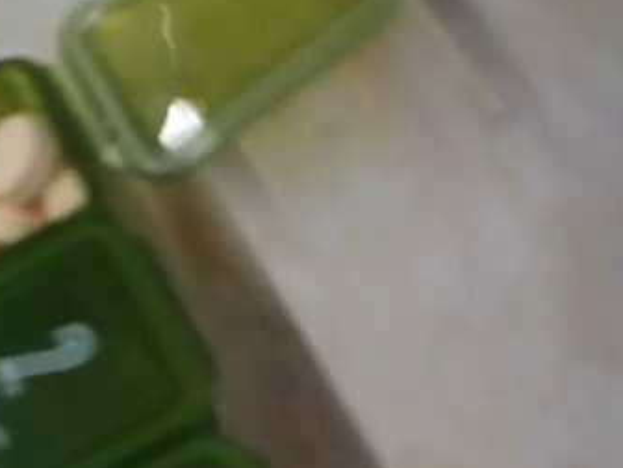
Question: Which is closer: point (128, 188), point (164, 444)?
Answer: point (164, 444)

Question: Straight-line distance, point (75, 25) to point (136, 402)?
Answer: 0.053 m

Question: Report the depth value at point (403, 463).
Answer: 0.121 m

Question: Guess how far point (75, 25) is from the lens.
Answer: 0.123 m

